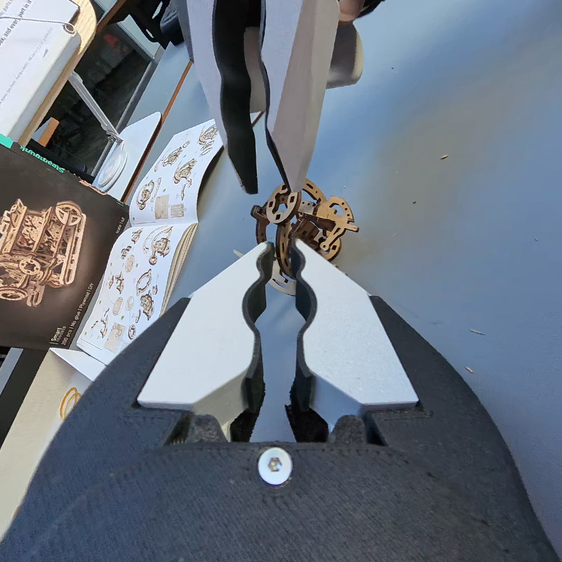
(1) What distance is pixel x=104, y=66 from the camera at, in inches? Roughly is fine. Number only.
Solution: 159
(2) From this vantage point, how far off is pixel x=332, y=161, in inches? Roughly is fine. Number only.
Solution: 8
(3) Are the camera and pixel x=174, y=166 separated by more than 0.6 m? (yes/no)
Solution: no
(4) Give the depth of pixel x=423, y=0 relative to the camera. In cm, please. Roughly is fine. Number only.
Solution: 21
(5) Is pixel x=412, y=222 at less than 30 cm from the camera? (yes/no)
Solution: yes
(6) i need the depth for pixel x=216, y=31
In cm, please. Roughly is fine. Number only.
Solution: 12
